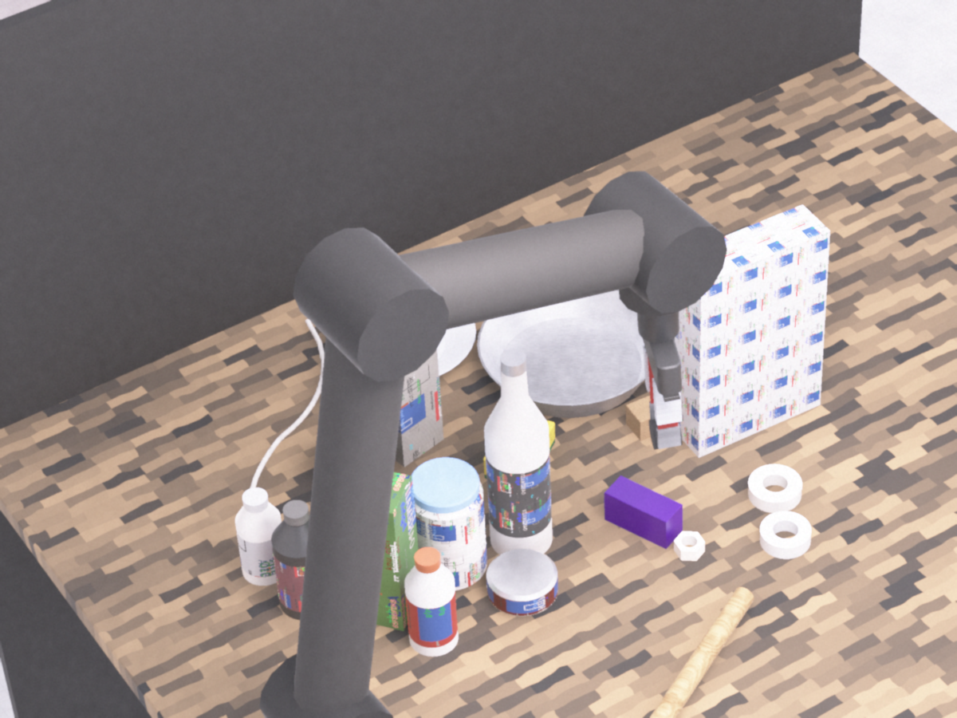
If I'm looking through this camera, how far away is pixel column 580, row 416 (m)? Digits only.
3.56

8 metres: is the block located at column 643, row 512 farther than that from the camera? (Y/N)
N

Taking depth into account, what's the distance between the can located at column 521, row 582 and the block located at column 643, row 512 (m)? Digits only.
0.18

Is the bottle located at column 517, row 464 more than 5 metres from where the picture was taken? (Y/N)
N

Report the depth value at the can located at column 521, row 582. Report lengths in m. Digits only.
3.31

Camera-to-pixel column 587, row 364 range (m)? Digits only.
3.63

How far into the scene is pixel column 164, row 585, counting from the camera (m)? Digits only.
3.38

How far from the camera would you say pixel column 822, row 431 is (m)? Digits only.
3.52

